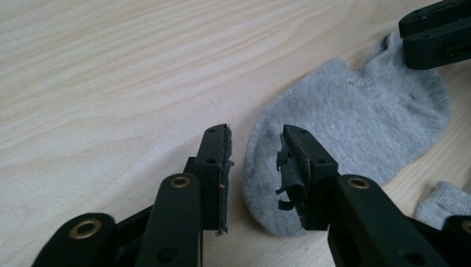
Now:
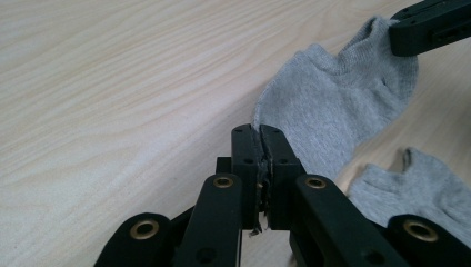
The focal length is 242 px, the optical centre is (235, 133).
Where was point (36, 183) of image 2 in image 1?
[16, 175]
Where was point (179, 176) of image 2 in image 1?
hidden
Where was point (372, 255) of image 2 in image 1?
on the gripper
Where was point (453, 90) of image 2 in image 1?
out of view
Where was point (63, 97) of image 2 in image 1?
[61, 65]
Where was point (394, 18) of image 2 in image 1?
moved
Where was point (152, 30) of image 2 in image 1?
out of view
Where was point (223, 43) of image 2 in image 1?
[261, 17]
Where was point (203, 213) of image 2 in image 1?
on the gripper
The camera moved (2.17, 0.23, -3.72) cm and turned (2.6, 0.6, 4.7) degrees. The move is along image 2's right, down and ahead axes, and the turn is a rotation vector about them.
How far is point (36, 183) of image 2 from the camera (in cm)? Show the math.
In image 1: (16, 175)
Lens distortion: small
Corrected for the turn = (16, 175) rotated by (-2.6, -0.6, -4.7) degrees = (14, 205)
Disparity in x = 14 - 36 = -22 px
Pixels from centre = 14 - 235 = -221 px
Depth = (focal length · move right - pixels from centre · move ahead) / disparity = (242 · 2.17 - (-221) · (-3.72)) / (-22) = (525.14 - 822.12) / (-22) = -296.98 / (-22) = 13.5 cm
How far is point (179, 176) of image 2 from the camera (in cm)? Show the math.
In image 1: hidden, so can't triangulate
Depth by eye ≈ 15.5 cm
